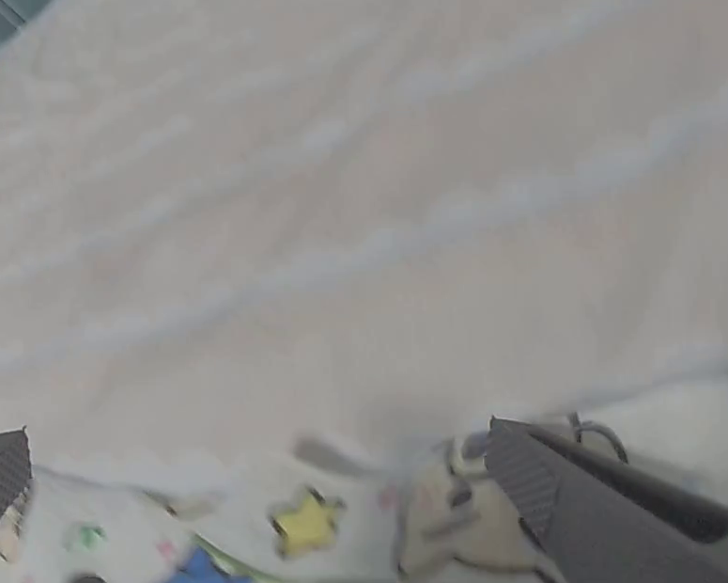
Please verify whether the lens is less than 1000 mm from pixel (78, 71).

Yes

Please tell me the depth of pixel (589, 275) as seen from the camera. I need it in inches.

About 5.9 in from the camera.

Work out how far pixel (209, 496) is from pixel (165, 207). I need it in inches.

Just about 6.5 in.

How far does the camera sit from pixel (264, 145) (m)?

It's roughly 0.248 m from the lens.

